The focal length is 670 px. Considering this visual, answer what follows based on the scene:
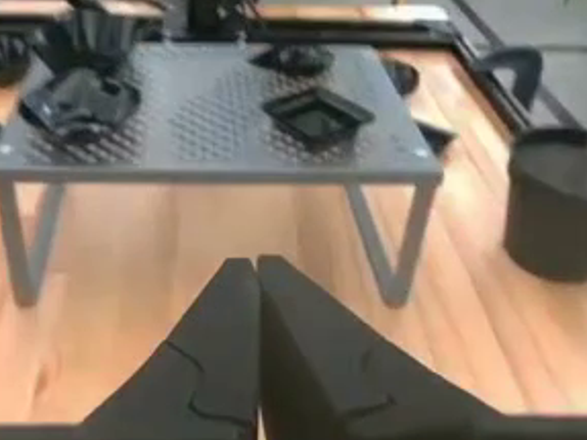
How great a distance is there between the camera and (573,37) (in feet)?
10.794

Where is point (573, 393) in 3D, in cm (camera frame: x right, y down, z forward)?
(19.3, 12.1, 51.0)

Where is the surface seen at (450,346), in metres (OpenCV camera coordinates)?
(0.116, 0.095, 0.534)

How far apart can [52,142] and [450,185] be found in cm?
41.7

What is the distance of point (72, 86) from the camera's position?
1.536 ft

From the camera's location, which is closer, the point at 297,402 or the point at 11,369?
the point at 297,402

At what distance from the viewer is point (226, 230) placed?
24.22 inches

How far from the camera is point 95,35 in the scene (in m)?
0.530

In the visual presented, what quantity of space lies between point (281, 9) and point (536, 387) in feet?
2.436

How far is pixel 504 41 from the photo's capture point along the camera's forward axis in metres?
3.180

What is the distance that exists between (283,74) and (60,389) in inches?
12.25

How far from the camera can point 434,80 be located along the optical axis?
0.907 m

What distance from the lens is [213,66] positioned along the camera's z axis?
573 mm

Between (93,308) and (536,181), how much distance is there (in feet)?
1.213

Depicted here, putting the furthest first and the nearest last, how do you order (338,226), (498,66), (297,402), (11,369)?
1. (498,66)
2. (338,226)
3. (11,369)
4. (297,402)

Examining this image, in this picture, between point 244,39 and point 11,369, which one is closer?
point 11,369

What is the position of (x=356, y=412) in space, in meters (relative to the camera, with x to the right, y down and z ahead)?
(0.005, 0.018, 0.064)

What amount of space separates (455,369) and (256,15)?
0.679m

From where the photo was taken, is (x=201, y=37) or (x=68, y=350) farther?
(x=201, y=37)

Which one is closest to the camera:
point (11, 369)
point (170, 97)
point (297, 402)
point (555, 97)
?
point (297, 402)

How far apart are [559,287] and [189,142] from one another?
1.118ft

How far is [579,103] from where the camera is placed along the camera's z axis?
2.748m

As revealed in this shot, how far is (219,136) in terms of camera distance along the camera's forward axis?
19.04 inches
